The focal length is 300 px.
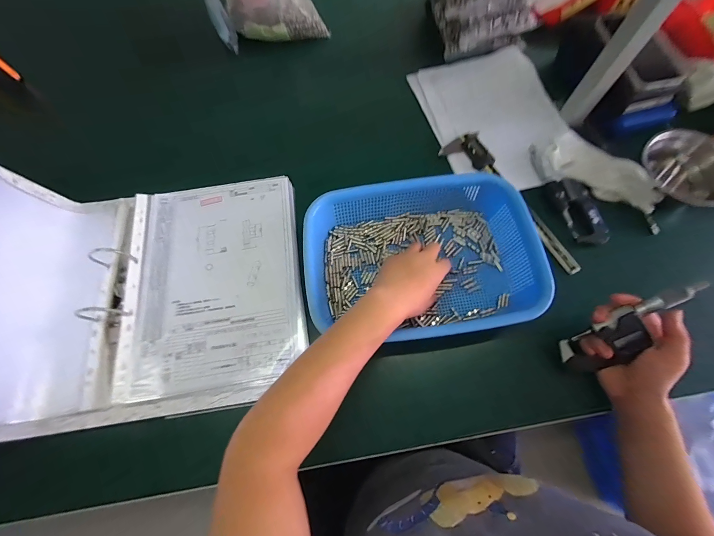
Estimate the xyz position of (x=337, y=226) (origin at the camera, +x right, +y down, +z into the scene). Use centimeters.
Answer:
(-2.9, -6.3, 45.8)

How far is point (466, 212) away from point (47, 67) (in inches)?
39.46

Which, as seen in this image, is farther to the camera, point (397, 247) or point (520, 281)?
point (397, 247)

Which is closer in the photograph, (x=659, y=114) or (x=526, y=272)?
(x=526, y=272)

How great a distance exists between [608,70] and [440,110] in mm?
235

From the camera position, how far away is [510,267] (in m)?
0.411

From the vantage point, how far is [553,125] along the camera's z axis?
19.64 inches

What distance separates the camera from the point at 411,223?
45.7 centimetres

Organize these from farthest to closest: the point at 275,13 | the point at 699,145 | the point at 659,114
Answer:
the point at 275,13 > the point at 659,114 > the point at 699,145

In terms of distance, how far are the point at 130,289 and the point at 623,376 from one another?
24.59 inches

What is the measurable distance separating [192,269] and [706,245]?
2.552 feet

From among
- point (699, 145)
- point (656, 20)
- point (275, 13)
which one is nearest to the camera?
point (656, 20)

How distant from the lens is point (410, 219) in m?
0.459

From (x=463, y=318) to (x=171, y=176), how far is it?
0.952 meters

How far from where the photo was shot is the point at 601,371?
0.363 m

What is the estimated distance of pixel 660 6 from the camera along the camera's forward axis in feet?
1.134

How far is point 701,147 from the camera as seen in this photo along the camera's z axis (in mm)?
432

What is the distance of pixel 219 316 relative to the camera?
1.338ft

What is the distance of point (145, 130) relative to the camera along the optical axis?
87.9cm

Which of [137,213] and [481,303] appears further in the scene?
[137,213]

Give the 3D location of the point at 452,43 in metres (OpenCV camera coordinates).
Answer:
(0.179, -0.421, 0.564)

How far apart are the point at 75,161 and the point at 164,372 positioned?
70.8 centimetres

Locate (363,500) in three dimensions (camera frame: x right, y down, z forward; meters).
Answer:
(0.009, 0.305, 0.398)
